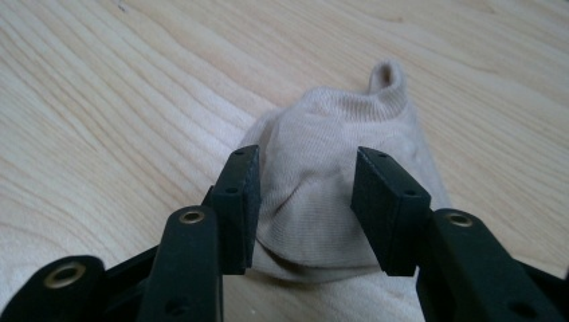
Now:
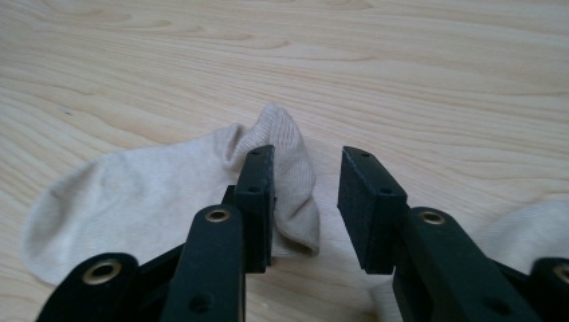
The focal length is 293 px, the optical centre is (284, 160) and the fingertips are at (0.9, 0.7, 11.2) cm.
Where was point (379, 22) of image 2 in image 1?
[501, 33]
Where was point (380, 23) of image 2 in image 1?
[503, 35]
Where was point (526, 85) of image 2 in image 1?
out of view
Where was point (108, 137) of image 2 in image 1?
[175, 58]
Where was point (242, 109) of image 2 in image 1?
[347, 80]
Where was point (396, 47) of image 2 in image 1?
[519, 69]
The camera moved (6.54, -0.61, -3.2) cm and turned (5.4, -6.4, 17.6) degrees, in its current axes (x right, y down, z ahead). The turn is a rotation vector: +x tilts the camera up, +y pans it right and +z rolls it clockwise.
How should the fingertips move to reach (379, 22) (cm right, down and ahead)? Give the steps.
Same point in image 1: (501, 33)
Lens distortion: small
Without the rotation = (501, 33) rotated by (-5.4, 6.4, -17.6) degrees = (495, -11)
Parallax in x = 495 - 379 = 116 px
Pixels from centre = 495 - 284 = 211 px
Depth = (focal length × move right - pixels from centre × move ahead) / parallax = (293 × 6.54 - 211 × (-3.2)) / 116 = (1916.22 - (-675.2)) / 116 = 2591.42 / 116 = 22.3 cm
Right of the camera ≈ 7.3 cm
Down from the camera ≈ -10.7 cm
Offset = (right, down, depth) - fingertips = (7.3, -10.7, 22.3) - (0.9, 0.7, 11.2) = (6.4, -11.4, 11.1) cm
Between the fingers? no
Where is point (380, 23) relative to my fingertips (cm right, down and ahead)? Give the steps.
Same point in image 1: (503, 35)
Lens distortion: small
Without the rotation = (503, 35) rotated by (-5.4, 6.4, -17.6) degrees = (498, -10)
Parallax in x = 498 - 380 = 118 px
Pixels from centre = 498 - 284 = 214 px
Depth = (focal length × move right - pixels from centre × move ahead) / parallax = (293 × 6.54 - 214 × (-3.2)) / 118 = (1916.22 - (-684.8)) / 118 = 2601.02 / 118 = 22.0 cm
Right of the camera = (x - centre x) × depth / focal length = (380 - 284) × 22.0 / 293 = 7.2 cm
Down from the camera = (y - centre y) × depth / focal length = (23 - 160) × 22.0 / 293 = -10.3 cm
Offset = (right, down, depth) - fingertips = (7.2, -10.3, 22.0) - (0.9, 0.7, 11.2) = (6.3, -11.0, 10.8) cm
Between the fingers? no
